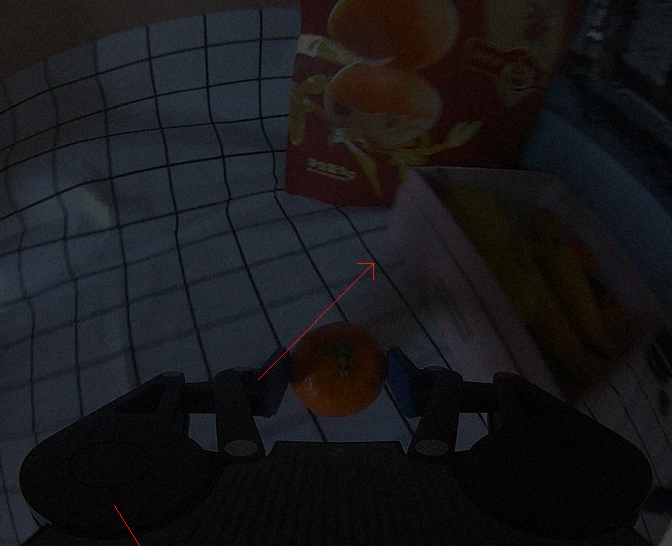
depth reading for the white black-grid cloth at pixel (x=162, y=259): 0.224 meters.
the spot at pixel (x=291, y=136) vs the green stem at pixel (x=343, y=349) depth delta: 0.116 meters.
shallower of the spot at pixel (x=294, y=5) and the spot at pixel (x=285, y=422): The spot at pixel (x=285, y=422).
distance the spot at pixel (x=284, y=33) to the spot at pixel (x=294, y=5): 0.029 meters.
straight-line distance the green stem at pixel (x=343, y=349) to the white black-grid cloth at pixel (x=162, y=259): 0.170 meters.
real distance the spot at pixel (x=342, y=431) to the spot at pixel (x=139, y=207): 0.207 meters.
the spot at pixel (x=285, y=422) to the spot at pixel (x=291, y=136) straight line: 0.209 meters.
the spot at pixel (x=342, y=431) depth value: 0.164 meters.
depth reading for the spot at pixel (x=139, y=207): 0.206 meters.
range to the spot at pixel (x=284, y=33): 0.223 meters.
